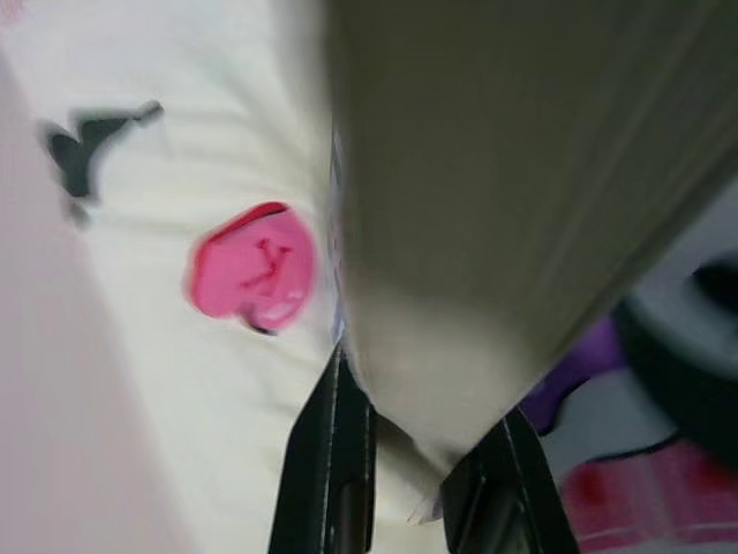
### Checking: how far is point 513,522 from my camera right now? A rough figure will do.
7 centimetres

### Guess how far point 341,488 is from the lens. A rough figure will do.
6 centimetres

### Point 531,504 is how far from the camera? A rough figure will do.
7 centimetres

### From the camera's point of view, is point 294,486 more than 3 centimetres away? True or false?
true

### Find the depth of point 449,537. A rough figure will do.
8 centimetres

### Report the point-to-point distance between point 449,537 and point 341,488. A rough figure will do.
3 centimetres

